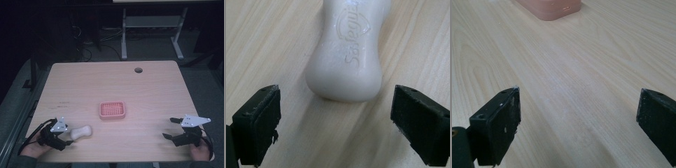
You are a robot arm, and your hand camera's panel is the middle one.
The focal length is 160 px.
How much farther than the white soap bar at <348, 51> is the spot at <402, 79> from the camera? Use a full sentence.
The camera's distance to the spot at <402, 79> is greater than its distance to the white soap bar at <348, 51> by 0.03m.
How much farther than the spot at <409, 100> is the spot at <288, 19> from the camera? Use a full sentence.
The camera's distance to the spot at <288, 19> is greater than its distance to the spot at <409, 100> by 0.06m.
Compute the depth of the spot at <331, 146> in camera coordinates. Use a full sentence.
Along the camera's viewing axis, the spot at <331, 146> is 0.12m out.
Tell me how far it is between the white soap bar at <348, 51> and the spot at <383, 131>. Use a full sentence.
Going straight from the white soap bar at <348, 51> to the spot at <383, 131> covers 0.06m.
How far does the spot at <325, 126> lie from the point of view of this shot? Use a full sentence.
In camera coordinates, the spot at <325, 126> has a depth of 0.12m.
